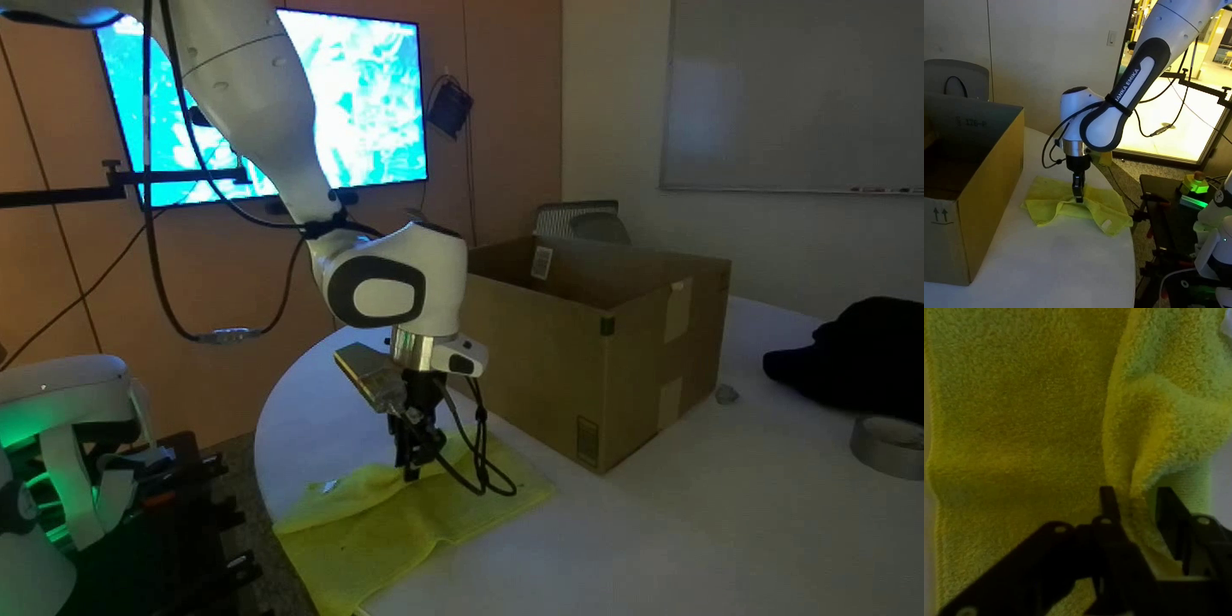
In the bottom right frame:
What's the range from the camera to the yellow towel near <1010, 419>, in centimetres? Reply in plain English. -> Maybe 19.6 cm.
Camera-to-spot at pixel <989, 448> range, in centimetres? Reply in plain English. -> It's 19.6 cm away.
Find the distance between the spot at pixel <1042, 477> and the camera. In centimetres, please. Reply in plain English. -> The spot at pixel <1042, 477> sits about 20.0 cm away.
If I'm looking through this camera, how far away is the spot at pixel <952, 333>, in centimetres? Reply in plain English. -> 18.8 cm from the camera.
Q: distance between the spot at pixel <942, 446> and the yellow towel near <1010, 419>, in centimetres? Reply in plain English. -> The distance is about 4.5 cm.
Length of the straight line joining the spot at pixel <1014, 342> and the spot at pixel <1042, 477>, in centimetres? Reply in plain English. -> Estimated: 8.4 cm.
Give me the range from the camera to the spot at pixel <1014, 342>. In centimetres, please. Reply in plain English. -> Somewhere near 19.0 cm.
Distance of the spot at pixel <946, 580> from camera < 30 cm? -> Yep
